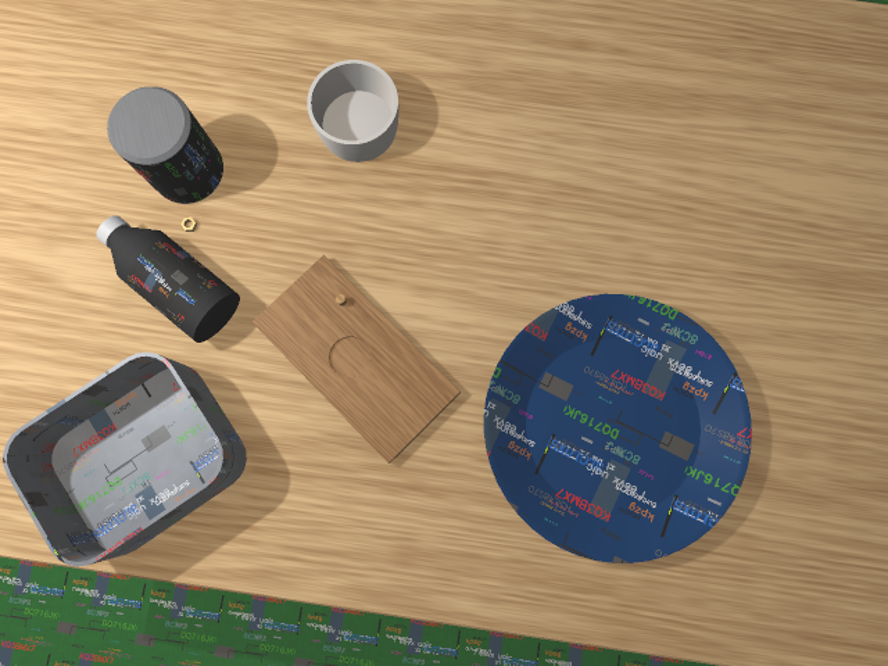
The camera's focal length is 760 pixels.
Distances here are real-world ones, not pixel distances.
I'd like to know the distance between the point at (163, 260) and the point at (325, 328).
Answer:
6.4 in.
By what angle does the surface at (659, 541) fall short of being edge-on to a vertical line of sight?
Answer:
65 deg.
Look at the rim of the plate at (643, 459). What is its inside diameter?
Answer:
9.8 in.
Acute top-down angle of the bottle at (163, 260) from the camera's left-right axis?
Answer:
39 deg.
